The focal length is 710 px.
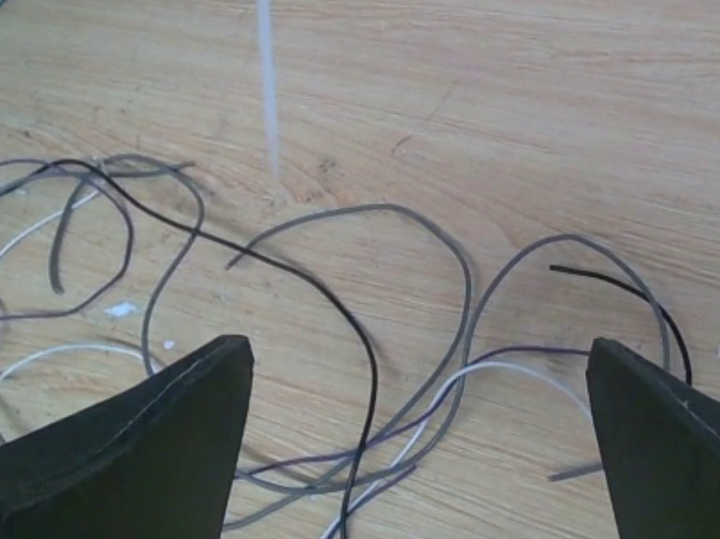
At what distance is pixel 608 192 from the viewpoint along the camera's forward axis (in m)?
0.346

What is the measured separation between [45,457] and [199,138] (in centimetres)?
34.7

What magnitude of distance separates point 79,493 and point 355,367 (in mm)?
258

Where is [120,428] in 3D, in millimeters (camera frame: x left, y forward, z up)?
(31, 95, -21)

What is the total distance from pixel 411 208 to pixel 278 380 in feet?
0.359

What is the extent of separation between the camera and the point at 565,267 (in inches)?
13.12

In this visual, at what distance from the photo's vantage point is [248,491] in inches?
12.66

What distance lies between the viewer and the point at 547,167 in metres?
0.360

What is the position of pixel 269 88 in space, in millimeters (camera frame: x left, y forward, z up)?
(52, 419, 106)

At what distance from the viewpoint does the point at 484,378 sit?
0.320 meters

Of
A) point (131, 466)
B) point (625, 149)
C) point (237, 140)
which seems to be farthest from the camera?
point (237, 140)

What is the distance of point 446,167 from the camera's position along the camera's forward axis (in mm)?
372

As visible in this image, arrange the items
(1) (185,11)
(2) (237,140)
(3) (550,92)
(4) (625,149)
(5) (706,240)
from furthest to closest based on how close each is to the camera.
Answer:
(1) (185,11) > (2) (237,140) > (3) (550,92) > (4) (625,149) > (5) (706,240)

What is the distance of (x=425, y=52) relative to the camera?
1.338 feet

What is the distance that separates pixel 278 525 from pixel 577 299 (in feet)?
0.558

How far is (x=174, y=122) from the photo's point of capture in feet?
1.386

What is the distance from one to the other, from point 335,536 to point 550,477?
96 millimetres

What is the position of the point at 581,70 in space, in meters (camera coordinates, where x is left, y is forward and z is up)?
(-0.123, 0.381, 0.111)

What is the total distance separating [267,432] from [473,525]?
10.3 centimetres

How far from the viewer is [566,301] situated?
1.073 ft

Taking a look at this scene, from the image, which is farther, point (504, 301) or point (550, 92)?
point (550, 92)

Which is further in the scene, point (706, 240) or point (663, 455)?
point (706, 240)
